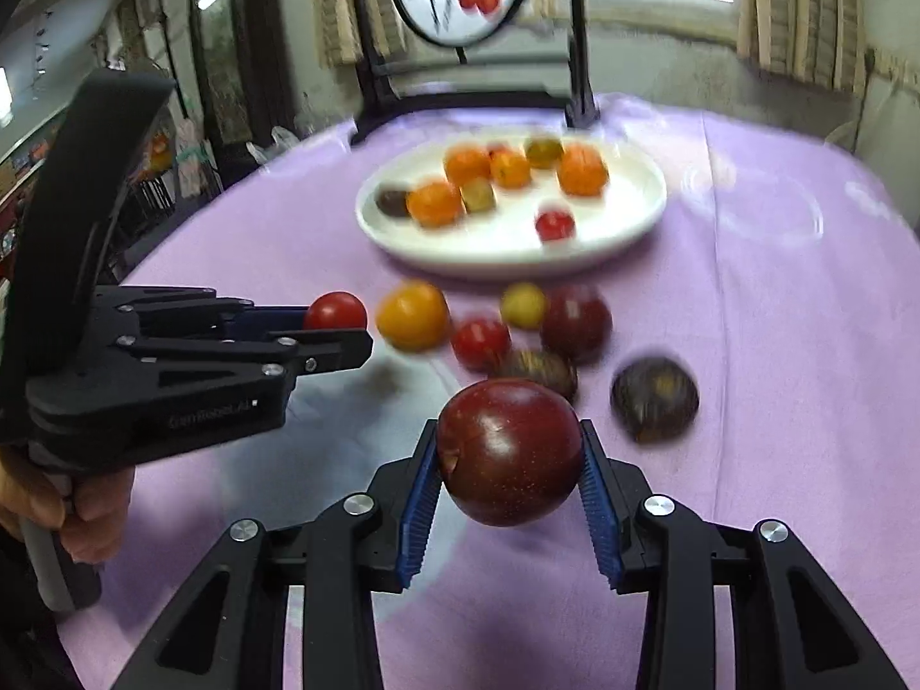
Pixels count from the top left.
<question>Check whether the width of the dark red plum at (508, 451) is under 50 millimetres. Format: JSON</question>
<answer>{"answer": true}</answer>
